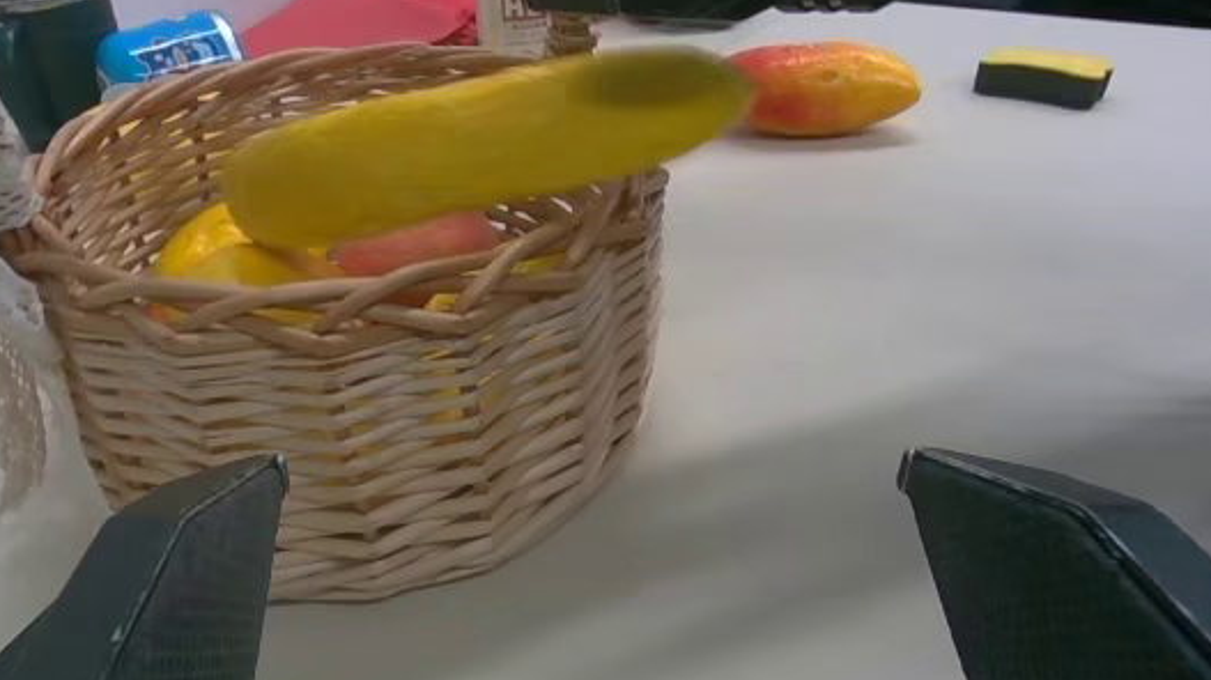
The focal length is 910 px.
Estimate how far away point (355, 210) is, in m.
0.223
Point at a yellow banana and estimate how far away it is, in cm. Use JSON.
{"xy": [469, 138], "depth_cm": 21.5}
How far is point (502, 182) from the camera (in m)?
0.220
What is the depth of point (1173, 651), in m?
0.063
